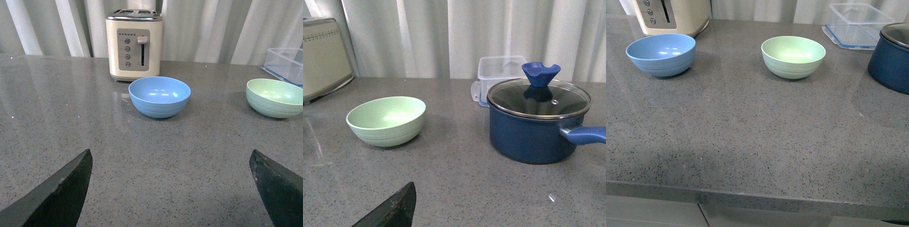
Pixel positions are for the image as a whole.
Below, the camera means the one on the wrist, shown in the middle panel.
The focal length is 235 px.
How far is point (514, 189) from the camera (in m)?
0.328
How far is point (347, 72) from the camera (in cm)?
73.3
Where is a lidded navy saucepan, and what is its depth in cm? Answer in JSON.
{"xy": [537, 130], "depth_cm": 34.0}
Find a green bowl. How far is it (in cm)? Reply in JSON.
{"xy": [386, 120], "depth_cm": 47.6}
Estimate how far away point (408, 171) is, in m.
0.363
